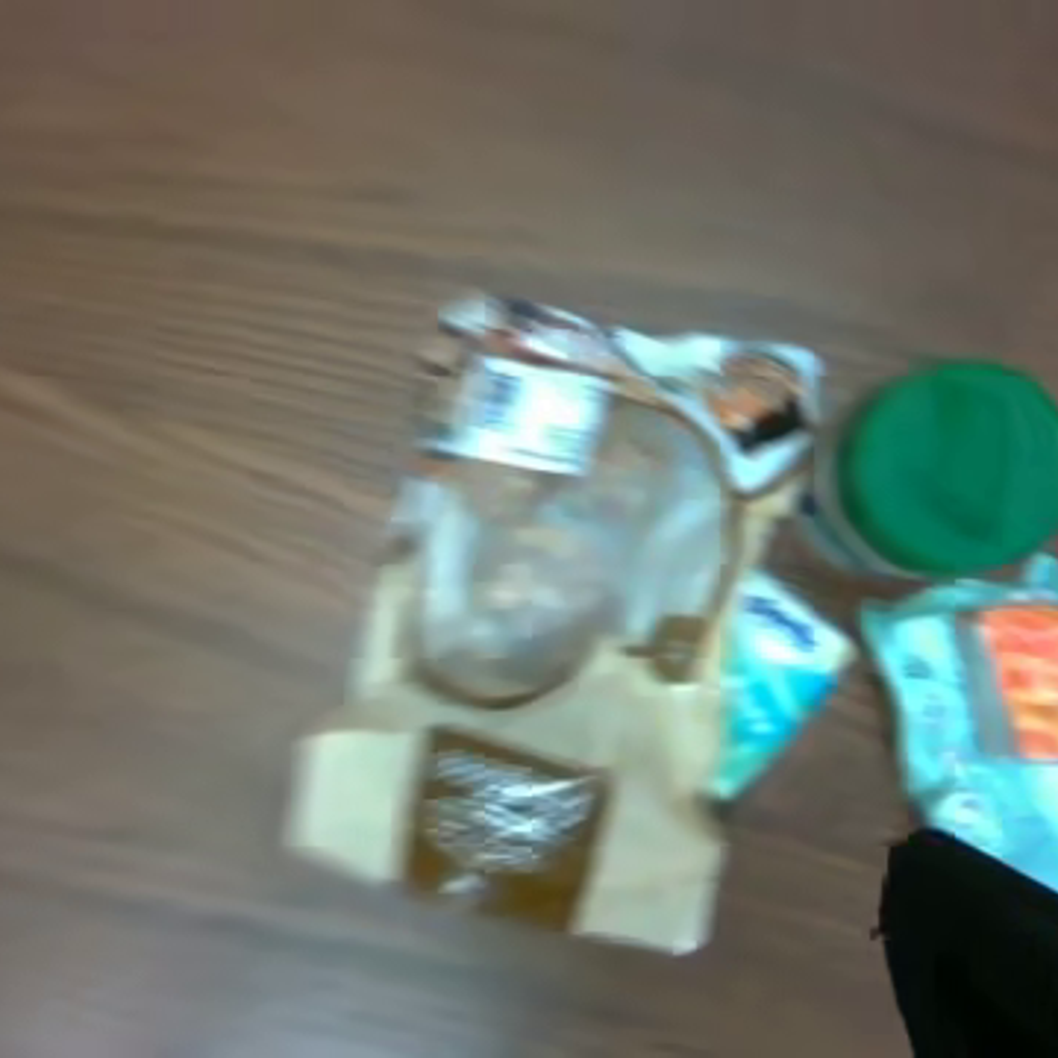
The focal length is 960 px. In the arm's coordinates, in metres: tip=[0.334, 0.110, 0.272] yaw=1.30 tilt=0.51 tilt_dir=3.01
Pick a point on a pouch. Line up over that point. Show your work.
Pouch: pixel (524, 692)
Going straight down, the gripper lands at: (487, 673)
Offset right in the picture ≈ 0.013 m
Offset up in the picture ≈ -0.006 m
Picture right, in the arm's axes = (cos(yaw), sin(yaw)) = (cos(1.30), sin(1.30)) = (0.267, 0.964)
Picture up, in the arm's axes = (-sin(yaw), cos(yaw)) = (-0.964, 0.267)
Move = offset right × picture right + offset up × picture up = 0.013 × (0.267, 0.964) + (-0.006) × (-0.964, 0.267) = (0.009, 0.011) m
Goal = tip + move = (0.334, 0.110) + (0.009, 0.011) = (0.343, 0.121) m
Length of the move = √(0.009² + 0.011²) = 0.014 m
Already lined up (within 0.02 m)? 0.014 < 0.02, so yes
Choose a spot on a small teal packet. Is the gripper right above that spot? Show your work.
Small teal packet: pixel (765, 683)
Going straight down, the gripper lands at: (487, 673)
Offset right in the picture ≈ 0.098 m
Offset up in the picture ≈ -0.002 m
Picture right, in the arm's axes = (cos(yaw), sin(yaw)) = (cos(1.30), sin(1.30)) = (0.267, 0.964)
Picture up, in the arm's axes = (-sin(yaw), cos(yaw)) = (-0.964, 0.267)
Move = offset right × picture right + offset up × picture up = 0.098 × (0.267, 0.964) + (-0.002) × (-0.964, 0.267) = (0.028, 0.094) m
Goal = tip + move = (0.334, 0.110) + (0.028, 0.094) = (0.362, 0.204) m
Length of the move = √(0.028² + 0.094²) = 0.098 m
Lined up (within 0.02 m)? 0.098 ≥ 0.02, so no
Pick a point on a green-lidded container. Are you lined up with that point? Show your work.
Green-lidded container: pixel (956, 465)
Going straight down, the gripper lands at: (487, 673)
Offset right in the picture ≈ 0.141 m
Offset up in the picture ≈ 0.068 m
Picture right, in the arm's axes = (cos(yaw), sin(yaw)) = (cos(1.30), sin(1.30)) = (0.267, 0.964)
Picture up, in the arm's axes = (-sin(yaw), cos(yaw)) = (-0.964, 0.267)
Move = offset right × picture right + offset up × picture up = 0.141 × (0.267, 0.964) + 0.068 × (-0.964, 0.267) = (-0.028, 0.154) m
Goal = tip + move = (0.334, 0.110) + (-0.028, 0.154) = (0.306, 0.264) m
Length of the move = √((-0.028)² + 0.154²) = 0.157 m
Lined up (within 0.02 m)? 0.157 ≥ 0.02, so no
